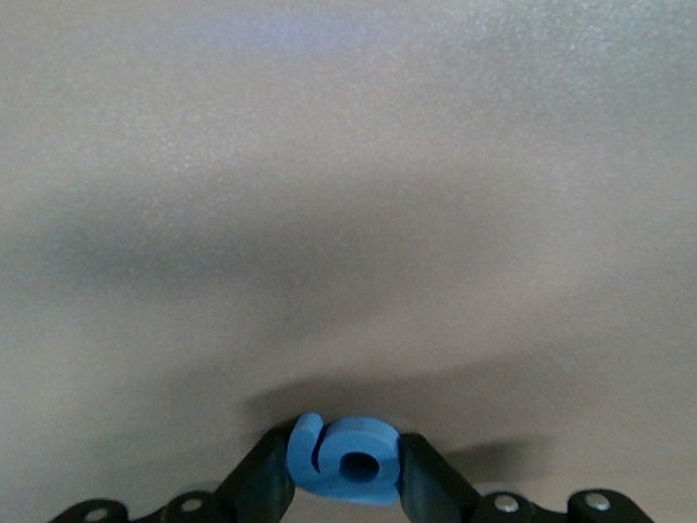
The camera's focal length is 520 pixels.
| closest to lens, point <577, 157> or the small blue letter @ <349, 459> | point <577, 157> |
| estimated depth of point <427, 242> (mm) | 133 |
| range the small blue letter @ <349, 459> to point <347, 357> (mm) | 31 |
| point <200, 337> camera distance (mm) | 149 |
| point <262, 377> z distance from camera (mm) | 150 |
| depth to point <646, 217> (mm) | 124 |
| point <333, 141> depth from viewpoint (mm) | 130 |
